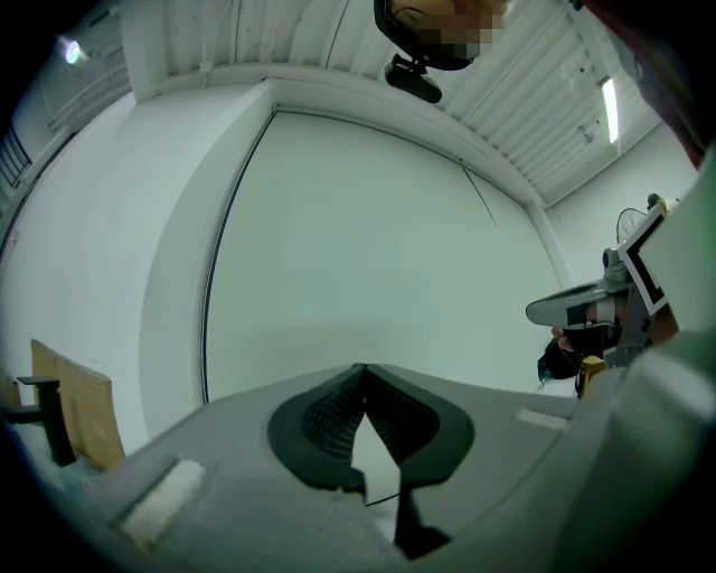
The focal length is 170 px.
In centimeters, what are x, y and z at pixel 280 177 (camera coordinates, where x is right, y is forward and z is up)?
(-34.3, 61.0, 45.9)

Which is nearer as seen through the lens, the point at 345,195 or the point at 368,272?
the point at 368,272

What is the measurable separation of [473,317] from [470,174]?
1.706 m

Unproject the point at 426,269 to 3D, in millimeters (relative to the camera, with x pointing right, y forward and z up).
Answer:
(280, 681, 64)

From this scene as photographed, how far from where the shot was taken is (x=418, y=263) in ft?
2.221

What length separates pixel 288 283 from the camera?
48.0 centimetres

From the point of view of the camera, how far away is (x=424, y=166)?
1.073m

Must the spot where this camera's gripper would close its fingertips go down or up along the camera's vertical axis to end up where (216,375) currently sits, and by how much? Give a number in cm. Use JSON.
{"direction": "down", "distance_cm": 18.8}

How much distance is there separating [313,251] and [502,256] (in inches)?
50.55

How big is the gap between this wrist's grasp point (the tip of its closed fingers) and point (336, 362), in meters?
0.384

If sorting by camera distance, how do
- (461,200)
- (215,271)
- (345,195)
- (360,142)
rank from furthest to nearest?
(461,200) > (360,142) > (345,195) > (215,271)

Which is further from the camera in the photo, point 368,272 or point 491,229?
point 491,229

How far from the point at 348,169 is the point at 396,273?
23.57 inches

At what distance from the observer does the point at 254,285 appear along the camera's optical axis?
0.445 metres

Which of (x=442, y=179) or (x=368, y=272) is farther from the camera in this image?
(x=442, y=179)

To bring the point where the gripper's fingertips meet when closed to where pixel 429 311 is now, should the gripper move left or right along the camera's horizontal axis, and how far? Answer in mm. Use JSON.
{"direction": "right", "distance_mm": 252}

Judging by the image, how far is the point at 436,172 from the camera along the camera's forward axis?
1.103 metres

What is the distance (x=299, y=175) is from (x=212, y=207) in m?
0.396

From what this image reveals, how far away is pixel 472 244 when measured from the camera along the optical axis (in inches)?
35.07

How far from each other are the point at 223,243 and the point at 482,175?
2.581 meters

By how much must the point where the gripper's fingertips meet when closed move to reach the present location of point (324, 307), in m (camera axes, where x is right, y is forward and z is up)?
(-0.114, 0.382, -0.015)

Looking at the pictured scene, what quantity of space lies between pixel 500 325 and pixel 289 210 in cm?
114.8

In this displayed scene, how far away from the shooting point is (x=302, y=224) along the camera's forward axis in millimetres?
566

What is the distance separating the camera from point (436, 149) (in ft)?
4.318

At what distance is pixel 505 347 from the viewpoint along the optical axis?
27.66 inches

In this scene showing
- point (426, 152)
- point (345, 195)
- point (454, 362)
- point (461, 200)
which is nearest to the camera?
point (454, 362)

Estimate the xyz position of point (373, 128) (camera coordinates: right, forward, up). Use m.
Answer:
(0.103, 1.084, 1.284)
